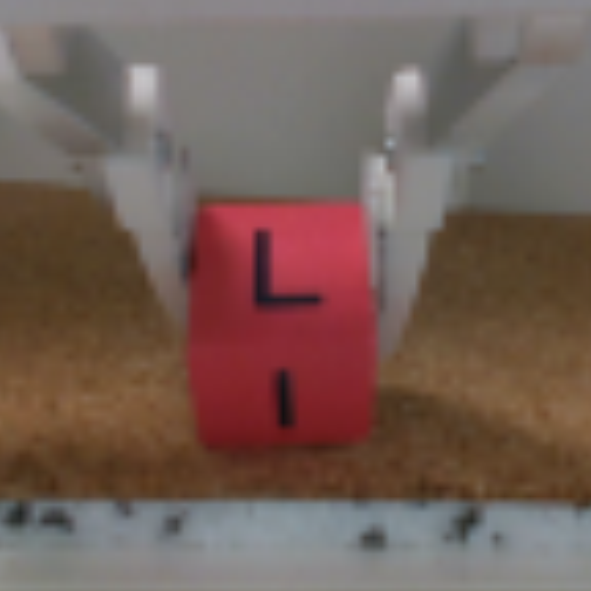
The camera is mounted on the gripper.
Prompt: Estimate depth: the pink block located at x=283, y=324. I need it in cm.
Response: That's 16.7 centimeters.

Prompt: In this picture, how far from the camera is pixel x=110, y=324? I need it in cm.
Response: Pixel x=110, y=324 sits about 23.5 centimeters away.

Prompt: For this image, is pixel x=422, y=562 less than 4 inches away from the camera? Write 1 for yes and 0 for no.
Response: 0

